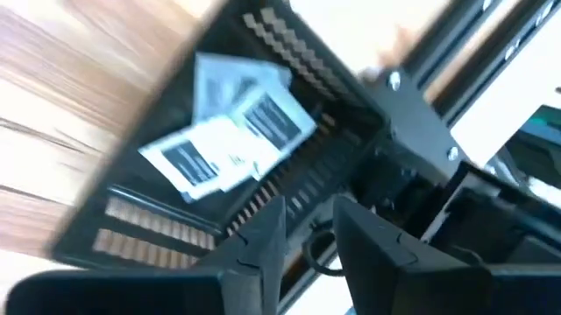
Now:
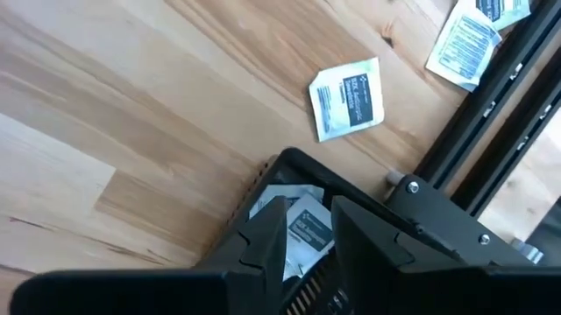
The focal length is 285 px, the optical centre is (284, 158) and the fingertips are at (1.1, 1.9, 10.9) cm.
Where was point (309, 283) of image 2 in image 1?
[266, 186]
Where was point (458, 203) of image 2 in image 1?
[437, 108]
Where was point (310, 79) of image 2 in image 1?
out of view
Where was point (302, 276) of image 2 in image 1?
[259, 179]
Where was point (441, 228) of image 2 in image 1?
[414, 136]
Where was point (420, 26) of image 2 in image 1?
out of view
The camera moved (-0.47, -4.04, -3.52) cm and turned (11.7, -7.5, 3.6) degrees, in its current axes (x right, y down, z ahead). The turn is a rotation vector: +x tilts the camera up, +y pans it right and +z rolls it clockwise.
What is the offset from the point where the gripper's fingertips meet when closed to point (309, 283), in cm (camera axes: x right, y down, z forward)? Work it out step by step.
In image 1: (266, 186)
Lens distortion: small
Corrected for the turn = (266, 186) rotated by (-11.7, 7.5, -3.6) degrees = (307, 247)
Disparity in y = 247 − 283 = -36 px
Pixels from centre = 247 − 158 = 89 px
Depth = (focal length × move down − pixels from centre × move ahead) / disparity = (285 × (-4.04) − 89 × (-3.52)) / (-36) = (-1151.4 − (-313.28)) / (-36) = -838.12 / (-36) = 23.3 cm
Right of the camera = (x − centre x) × depth / focal length = (309 − 284) × 23.3 / 285 = 2.0 cm
Down from the camera = (y − centre y) × depth / focal length = (283 − 158) × 23.3 / 285 = 10.2 cm
Offset = (right, down, depth) − fingertips = (2.0, 10.2, 23.3) − (1.1, 1.9, 10.9) = (0.9, 8.3, 12.4) cm
Between the fingers? no
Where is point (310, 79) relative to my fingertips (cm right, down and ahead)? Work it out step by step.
In image 1: out of view, so can't triangulate
Depth by eye ≈ 19.4 cm
Right of the camera = (x − centre x) × depth / focal length = (310 − 284) × 19.4 / 285 = 1.8 cm
Down from the camera = (y − centre y) × depth / focal length = (79 − 158) × 19.4 / 285 = -5.4 cm
Offset = (right, down, depth) − fingertips = (1.8, -5.4, 19.4) − (1.1, 1.9, 10.9) = (0.7, -7.3, 8.5) cm
Between the fingers? no
